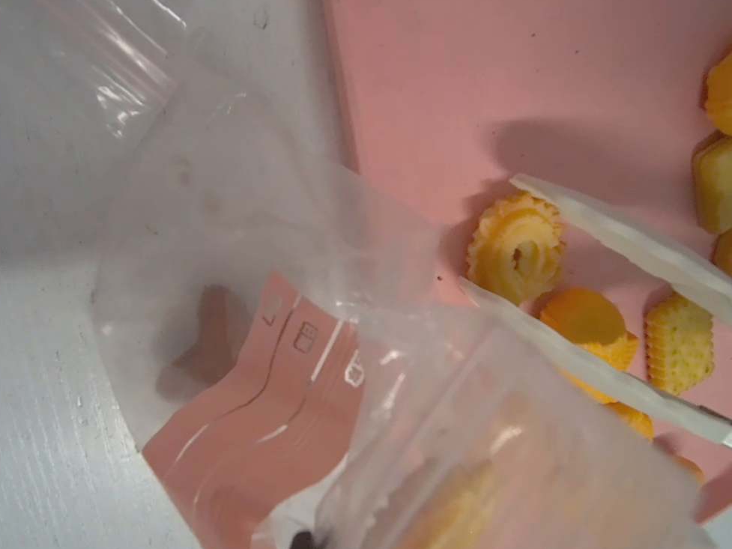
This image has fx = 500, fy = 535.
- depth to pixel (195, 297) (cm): 15
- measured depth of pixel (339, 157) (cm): 16
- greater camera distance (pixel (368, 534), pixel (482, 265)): pixel (482, 265)
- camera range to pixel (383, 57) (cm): 16
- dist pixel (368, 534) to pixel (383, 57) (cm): 13
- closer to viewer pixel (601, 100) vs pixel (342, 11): pixel (342, 11)
